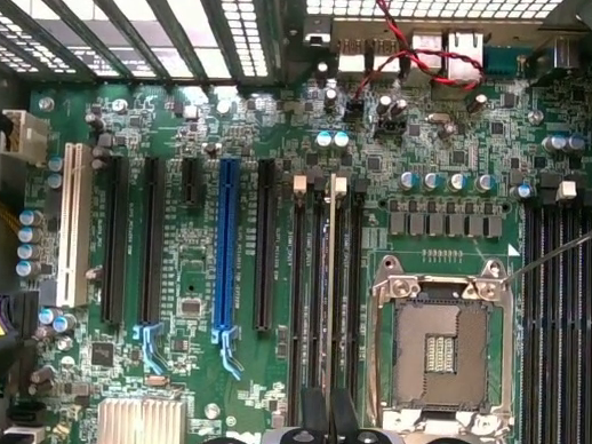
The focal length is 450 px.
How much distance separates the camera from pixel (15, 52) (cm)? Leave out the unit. 21.6
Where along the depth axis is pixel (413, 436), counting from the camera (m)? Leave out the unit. 0.230
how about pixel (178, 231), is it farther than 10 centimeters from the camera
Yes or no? yes
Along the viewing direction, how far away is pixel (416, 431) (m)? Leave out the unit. 0.231
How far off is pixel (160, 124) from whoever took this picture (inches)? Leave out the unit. 9.9
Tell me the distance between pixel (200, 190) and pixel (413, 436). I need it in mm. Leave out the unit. 172
